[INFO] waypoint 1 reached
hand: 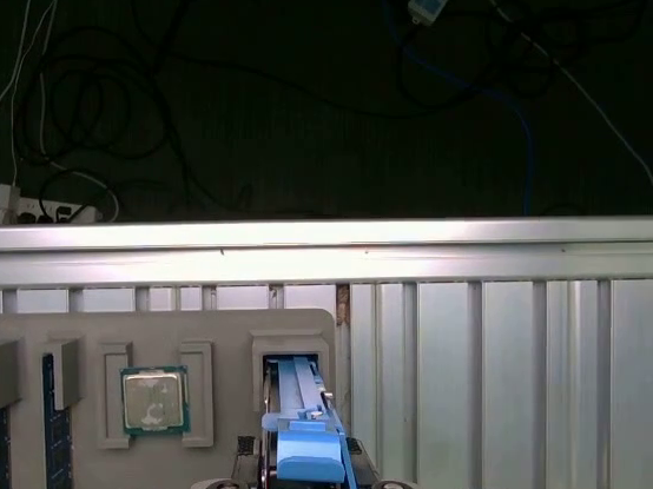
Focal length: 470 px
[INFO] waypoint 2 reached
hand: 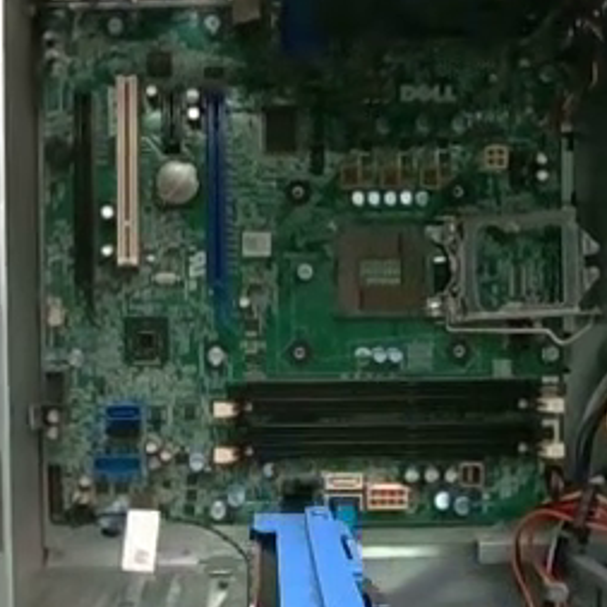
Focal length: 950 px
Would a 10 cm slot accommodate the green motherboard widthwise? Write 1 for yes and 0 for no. 0
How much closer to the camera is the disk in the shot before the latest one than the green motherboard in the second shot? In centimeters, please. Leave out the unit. 31.8
